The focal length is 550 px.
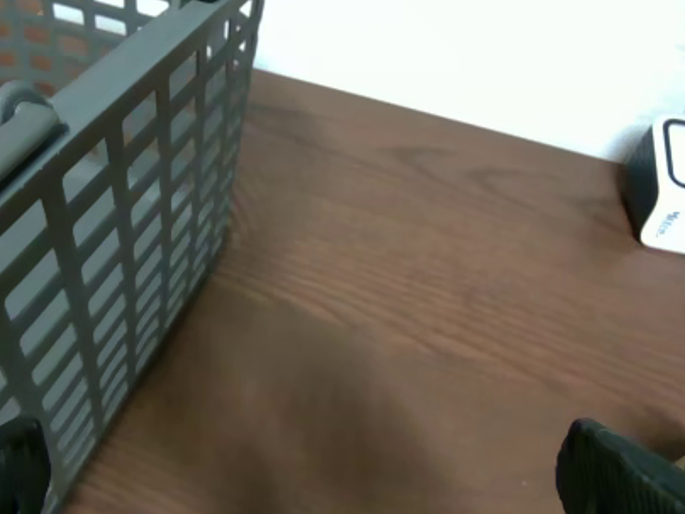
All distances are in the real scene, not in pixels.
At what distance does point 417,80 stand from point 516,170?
0.512ft

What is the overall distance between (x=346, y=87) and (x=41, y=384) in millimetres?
558

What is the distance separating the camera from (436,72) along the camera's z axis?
648 mm

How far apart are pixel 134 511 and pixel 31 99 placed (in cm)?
27.8

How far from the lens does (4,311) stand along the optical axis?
165 mm

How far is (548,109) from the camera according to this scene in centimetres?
64.8

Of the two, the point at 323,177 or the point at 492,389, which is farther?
the point at 323,177

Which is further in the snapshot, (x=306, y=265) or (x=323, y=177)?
(x=323, y=177)

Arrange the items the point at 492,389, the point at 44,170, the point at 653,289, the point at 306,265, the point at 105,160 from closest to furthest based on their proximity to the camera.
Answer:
the point at 44,170 → the point at 105,160 → the point at 492,389 → the point at 306,265 → the point at 653,289

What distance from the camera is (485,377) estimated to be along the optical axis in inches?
17.20

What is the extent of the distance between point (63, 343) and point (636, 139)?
2.117 ft

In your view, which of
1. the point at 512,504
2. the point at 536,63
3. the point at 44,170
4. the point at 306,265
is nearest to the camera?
the point at 44,170

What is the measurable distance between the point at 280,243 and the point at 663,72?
43.9cm

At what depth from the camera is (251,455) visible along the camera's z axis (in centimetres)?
36.3

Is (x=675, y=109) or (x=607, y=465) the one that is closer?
(x=607, y=465)

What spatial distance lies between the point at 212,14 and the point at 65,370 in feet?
0.520

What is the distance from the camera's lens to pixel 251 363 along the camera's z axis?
40.9 cm

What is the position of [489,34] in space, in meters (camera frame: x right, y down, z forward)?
(0.157, -0.241, 0.607)

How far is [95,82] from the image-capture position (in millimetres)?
159

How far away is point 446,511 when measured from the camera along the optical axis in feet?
1.189

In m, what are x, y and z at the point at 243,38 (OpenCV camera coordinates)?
(-0.051, -0.112, 0.277)

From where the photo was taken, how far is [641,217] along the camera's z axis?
570mm

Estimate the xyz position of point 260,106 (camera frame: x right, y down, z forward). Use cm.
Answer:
(-9.8, -17.7, 63.9)
